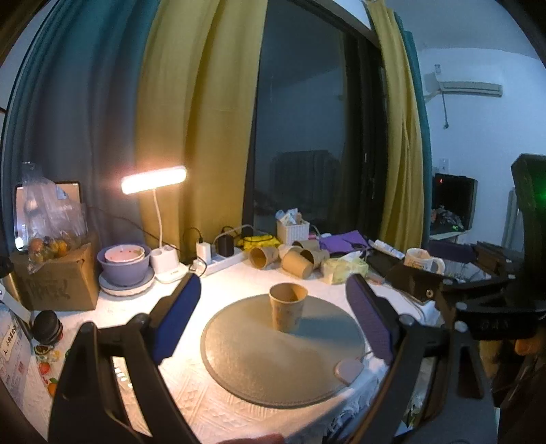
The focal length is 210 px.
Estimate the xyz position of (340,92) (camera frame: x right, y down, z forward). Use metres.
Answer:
(0.443, -0.831, 1.124)

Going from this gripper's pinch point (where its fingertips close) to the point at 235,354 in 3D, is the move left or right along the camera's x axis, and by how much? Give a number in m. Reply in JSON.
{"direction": "left", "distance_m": 0.064}

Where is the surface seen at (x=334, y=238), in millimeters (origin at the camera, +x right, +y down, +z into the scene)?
(251, 73, 820)

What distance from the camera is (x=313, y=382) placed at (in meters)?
0.250

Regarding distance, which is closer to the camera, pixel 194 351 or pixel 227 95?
pixel 194 351

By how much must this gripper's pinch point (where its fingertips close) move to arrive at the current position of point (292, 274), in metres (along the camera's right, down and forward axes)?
(0.062, 0.129, 0.491)

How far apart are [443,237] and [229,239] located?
1.380m

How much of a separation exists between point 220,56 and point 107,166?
0.472 meters

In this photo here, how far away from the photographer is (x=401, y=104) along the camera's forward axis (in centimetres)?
96.3

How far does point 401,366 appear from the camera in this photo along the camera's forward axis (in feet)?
0.154

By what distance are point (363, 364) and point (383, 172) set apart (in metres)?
1.168

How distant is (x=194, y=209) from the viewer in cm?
62.2

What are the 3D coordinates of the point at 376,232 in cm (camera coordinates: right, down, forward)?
(67.7, 7.2, 123.8)

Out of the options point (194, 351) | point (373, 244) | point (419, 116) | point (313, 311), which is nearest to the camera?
point (194, 351)

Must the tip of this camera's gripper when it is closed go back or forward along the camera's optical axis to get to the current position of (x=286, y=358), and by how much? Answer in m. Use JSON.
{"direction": "forward", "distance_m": 0.174}

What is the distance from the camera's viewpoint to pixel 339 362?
278mm

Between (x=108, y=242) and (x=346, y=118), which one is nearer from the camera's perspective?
(x=108, y=242)

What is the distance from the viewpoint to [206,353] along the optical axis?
0.303m

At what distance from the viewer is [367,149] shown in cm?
116.9

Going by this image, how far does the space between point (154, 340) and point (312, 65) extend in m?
1.277

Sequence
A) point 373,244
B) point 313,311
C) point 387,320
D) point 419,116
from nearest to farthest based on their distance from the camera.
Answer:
1. point 387,320
2. point 313,311
3. point 373,244
4. point 419,116

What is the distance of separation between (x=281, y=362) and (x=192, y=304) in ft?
0.924

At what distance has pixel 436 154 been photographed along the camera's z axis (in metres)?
1.508

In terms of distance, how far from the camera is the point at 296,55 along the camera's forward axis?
2.735 ft

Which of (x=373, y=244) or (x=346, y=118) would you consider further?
(x=346, y=118)

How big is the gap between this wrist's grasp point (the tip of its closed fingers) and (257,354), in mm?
273

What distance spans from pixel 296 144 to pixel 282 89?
277 millimetres
